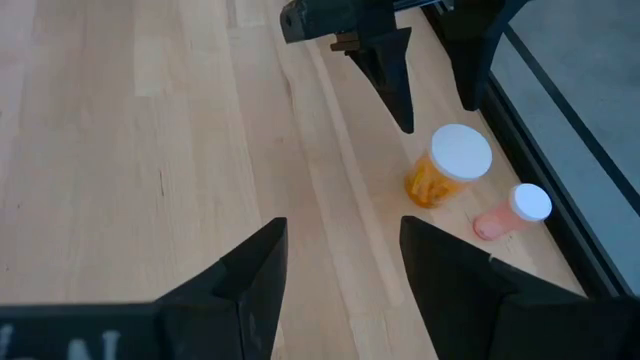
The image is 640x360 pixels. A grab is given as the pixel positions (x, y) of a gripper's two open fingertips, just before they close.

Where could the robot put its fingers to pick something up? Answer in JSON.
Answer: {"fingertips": [[486, 189], [528, 244]]}

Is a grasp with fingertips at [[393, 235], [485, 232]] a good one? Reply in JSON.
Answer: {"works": false, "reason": "misses"}

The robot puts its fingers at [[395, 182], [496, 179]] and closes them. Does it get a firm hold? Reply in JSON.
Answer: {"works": true}

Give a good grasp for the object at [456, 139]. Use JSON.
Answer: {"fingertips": [[410, 143], [479, 198]]}

